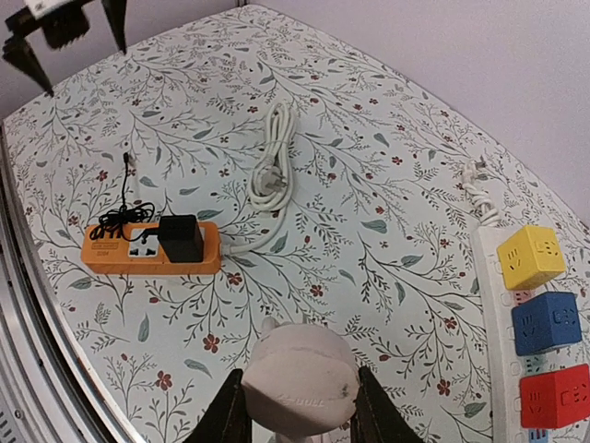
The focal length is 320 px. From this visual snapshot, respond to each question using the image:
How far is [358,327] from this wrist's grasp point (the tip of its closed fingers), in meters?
0.236

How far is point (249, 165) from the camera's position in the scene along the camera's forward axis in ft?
1.354

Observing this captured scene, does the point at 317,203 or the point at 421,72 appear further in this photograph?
the point at 421,72

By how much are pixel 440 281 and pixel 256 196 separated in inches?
9.52

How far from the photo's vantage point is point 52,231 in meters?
0.328

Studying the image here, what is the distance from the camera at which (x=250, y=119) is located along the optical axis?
0.460m

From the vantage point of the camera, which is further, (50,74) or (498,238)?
(50,74)

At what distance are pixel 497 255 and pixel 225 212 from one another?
343 millimetres

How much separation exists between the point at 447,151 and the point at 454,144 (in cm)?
3.0

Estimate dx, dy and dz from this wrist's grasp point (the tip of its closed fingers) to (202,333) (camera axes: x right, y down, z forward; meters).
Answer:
(-0.096, 0.061, 0.200)

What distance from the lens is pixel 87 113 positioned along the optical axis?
447 mm

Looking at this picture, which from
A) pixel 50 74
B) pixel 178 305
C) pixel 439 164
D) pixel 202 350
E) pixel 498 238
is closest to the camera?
pixel 202 350

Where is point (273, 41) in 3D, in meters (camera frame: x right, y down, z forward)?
(-0.050, -0.388, 0.608)

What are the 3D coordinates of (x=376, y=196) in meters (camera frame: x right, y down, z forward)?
(0.106, -0.031, 0.406)

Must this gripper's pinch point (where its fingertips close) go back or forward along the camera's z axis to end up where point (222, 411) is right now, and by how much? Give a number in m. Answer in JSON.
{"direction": "back", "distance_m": 0.026}

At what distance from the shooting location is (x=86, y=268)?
31.1 cm

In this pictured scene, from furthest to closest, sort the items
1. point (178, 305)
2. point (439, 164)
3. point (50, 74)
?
point (50, 74), point (439, 164), point (178, 305)

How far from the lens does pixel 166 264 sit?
298 mm

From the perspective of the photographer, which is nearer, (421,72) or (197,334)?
(197,334)

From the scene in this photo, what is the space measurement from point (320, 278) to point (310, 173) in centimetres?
14.6

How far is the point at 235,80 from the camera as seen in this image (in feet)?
1.688

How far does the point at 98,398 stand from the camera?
0.252 metres

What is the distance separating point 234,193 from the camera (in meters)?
0.387

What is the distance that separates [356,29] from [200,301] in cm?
61.9

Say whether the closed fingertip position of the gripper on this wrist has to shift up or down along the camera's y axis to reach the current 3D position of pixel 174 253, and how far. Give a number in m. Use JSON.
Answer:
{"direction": "up", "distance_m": 0.021}

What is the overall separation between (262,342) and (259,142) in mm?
378

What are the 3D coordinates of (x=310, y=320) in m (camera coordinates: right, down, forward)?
(0.014, 0.103, 0.312)
